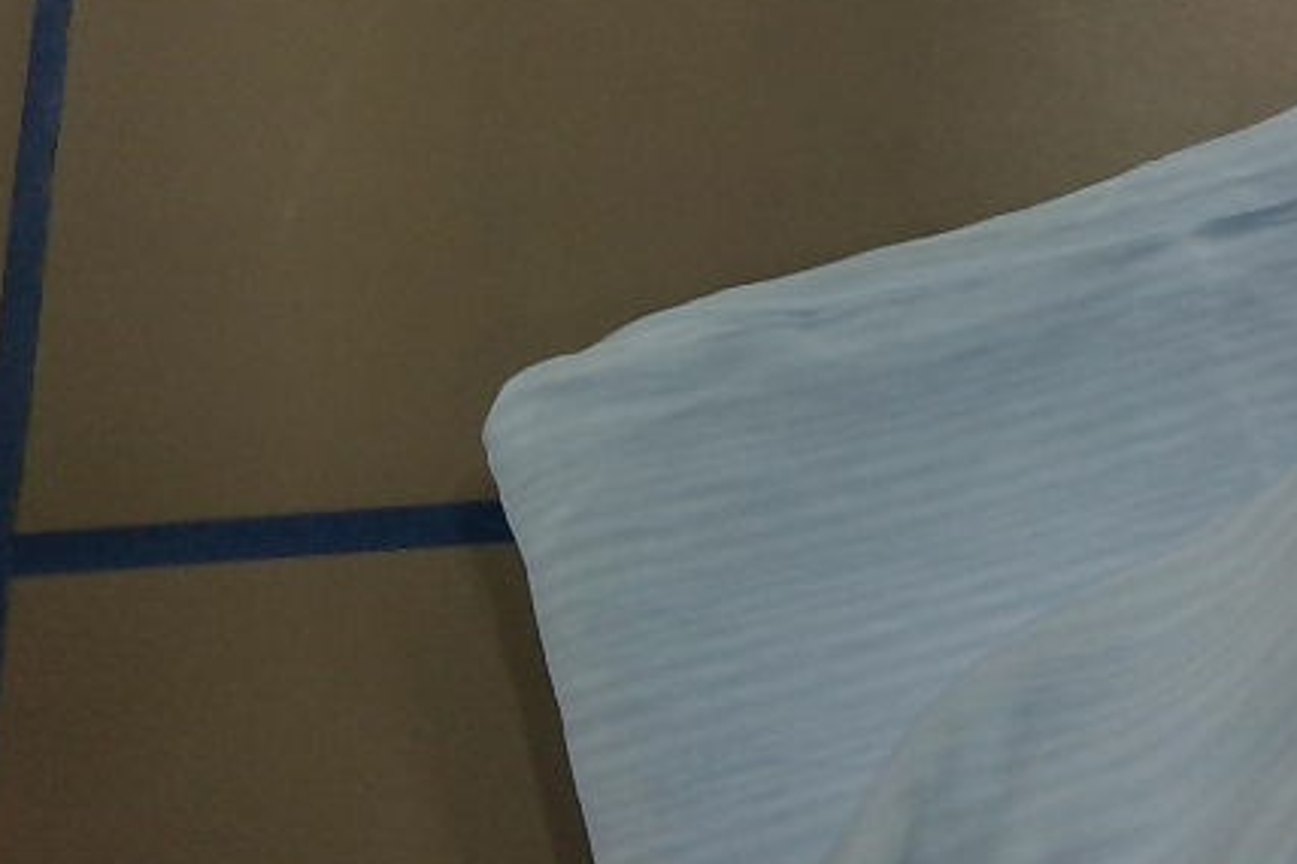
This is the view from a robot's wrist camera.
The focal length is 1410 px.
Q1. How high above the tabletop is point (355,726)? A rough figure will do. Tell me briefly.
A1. It's 0 cm up.

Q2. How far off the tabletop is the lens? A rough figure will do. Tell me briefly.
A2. It's 34 cm up.

